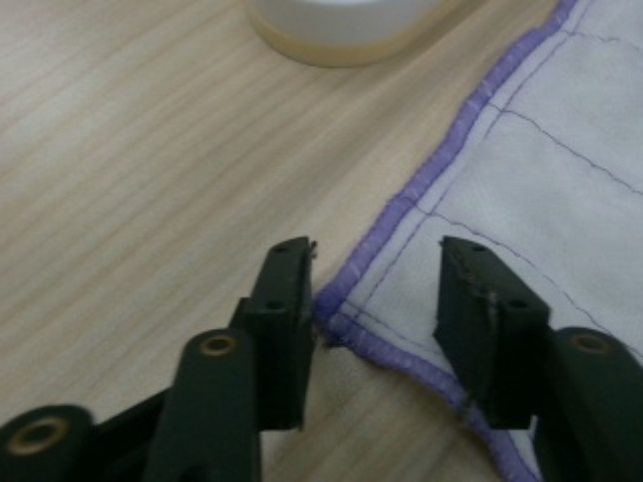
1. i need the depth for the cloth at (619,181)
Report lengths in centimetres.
12.4 cm
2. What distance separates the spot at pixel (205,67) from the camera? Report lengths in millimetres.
149 mm
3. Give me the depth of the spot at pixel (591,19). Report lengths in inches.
5.9 in
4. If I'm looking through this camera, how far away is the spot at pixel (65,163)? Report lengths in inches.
5.4 in
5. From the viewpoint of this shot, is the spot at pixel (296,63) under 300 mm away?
yes
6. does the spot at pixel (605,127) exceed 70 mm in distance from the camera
yes
